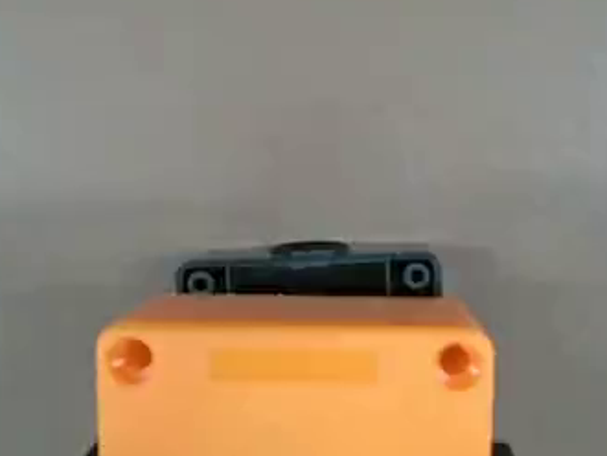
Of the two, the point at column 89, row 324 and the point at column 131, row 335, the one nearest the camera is the point at column 131, row 335.
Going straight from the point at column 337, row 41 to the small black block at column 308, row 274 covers 7.3 cm.
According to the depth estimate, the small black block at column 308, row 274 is 18.7 cm from the camera.
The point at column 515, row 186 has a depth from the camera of 21.2 cm.
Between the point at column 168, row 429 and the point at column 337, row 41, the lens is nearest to the point at column 168, row 429.
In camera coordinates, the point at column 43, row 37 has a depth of 21.6 cm.
